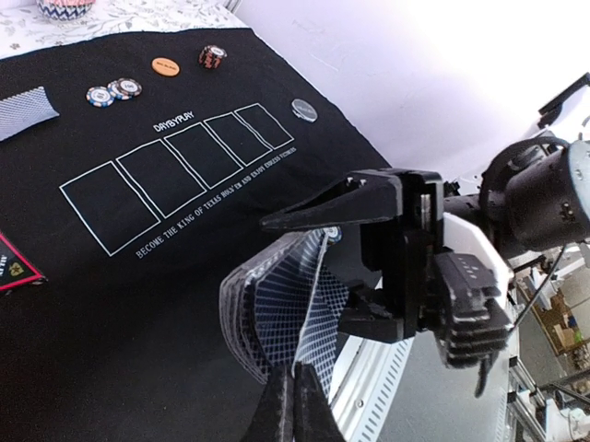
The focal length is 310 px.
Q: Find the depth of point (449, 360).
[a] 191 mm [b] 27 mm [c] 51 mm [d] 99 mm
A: [d]
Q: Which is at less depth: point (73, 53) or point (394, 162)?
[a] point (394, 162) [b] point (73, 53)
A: [b]
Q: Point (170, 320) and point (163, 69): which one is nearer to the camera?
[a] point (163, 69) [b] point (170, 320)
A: [b]
